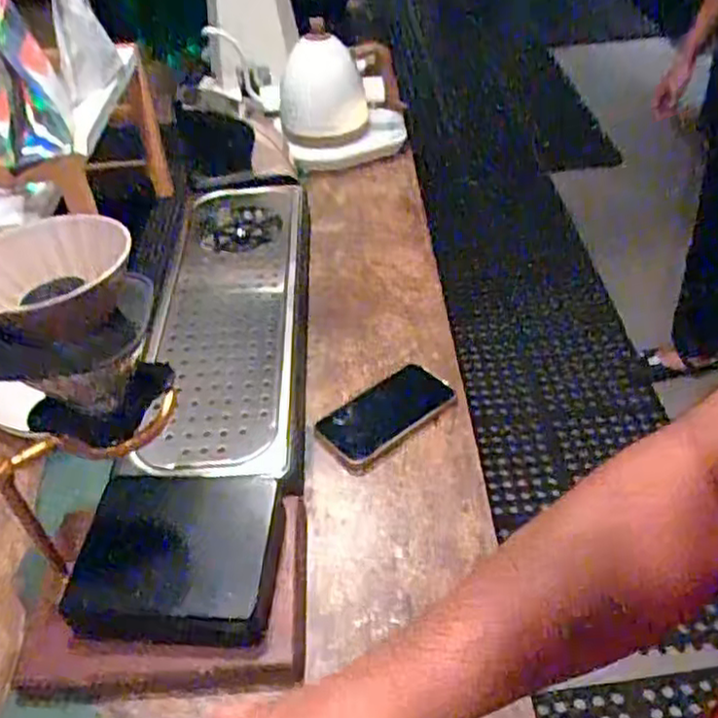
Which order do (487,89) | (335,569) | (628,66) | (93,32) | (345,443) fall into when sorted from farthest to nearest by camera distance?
(93,32)
(345,443)
(335,569)
(628,66)
(487,89)

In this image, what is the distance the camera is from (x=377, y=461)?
685 millimetres

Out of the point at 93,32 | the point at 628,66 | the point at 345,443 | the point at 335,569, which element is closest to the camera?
the point at 628,66

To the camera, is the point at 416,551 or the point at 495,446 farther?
the point at 495,446

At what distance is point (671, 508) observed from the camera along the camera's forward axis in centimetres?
36.0

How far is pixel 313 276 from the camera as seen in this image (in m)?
0.902

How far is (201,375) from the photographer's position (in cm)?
72.5

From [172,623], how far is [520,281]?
49.5 cm

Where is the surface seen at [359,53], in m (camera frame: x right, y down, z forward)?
(0.001, -0.449, 1.042)

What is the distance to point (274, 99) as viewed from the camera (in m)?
1.162

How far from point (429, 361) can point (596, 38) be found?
408 mm

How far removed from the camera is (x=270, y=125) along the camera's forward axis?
1.020m

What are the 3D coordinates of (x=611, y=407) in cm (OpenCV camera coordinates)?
(36.0, 6.9, 101.1)

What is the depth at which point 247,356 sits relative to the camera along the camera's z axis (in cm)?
74.4

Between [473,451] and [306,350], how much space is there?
228mm

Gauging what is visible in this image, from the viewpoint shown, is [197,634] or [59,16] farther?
[59,16]

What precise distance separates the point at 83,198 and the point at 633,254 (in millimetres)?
604

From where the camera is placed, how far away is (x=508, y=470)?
3.436 ft

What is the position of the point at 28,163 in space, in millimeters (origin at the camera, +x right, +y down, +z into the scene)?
(-326, -193, 706)

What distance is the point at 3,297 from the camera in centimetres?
48.0

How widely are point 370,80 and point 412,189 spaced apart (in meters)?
0.222

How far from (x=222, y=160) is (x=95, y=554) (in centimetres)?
62.3

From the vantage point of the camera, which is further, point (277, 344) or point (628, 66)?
point (277, 344)
